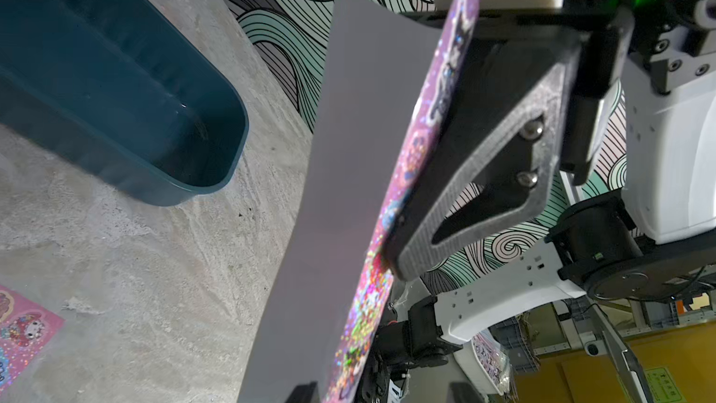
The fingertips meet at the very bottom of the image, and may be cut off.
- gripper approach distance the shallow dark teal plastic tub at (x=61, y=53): 26 cm
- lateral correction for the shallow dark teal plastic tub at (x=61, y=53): Left
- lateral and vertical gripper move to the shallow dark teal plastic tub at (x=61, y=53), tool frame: Left by 29 cm, up by 8 cm
